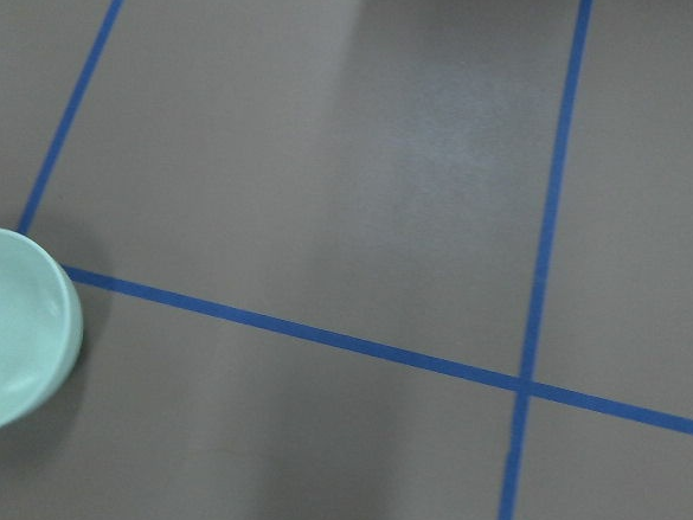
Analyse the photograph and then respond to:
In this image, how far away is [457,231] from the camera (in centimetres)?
42.0

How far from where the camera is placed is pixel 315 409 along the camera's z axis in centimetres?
39.6

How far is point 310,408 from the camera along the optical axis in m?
0.397

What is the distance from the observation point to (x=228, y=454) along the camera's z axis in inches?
15.44

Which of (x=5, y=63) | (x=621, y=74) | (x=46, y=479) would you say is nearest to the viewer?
(x=46, y=479)

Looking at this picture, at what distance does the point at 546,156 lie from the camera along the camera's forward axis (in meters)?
0.429

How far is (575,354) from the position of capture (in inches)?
15.56

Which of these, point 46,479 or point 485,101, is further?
point 485,101

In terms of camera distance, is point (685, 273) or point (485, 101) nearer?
point (685, 273)

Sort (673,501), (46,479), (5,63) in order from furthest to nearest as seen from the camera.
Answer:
1. (5,63)
2. (46,479)
3. (673,501)

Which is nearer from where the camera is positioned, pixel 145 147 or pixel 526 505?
pixel 526 505

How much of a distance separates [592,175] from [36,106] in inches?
18.19

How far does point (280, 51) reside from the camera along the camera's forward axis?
0.467m

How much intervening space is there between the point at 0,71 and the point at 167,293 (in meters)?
0.255

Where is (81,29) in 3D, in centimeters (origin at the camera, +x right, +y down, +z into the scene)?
(-23.3, -20.3, 48.3)

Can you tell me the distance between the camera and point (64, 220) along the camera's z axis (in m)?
0.441

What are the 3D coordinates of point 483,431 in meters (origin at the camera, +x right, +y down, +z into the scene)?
(0.097, 0.121, 0.386)

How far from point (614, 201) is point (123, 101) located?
1.334 ft

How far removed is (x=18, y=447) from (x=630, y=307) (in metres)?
0.456

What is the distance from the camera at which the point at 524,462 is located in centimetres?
38.2

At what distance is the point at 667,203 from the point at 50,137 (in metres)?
0.498

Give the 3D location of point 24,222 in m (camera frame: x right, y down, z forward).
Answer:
(-0.258, -0.030, 0.443)

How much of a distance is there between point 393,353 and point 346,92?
0.216 meters
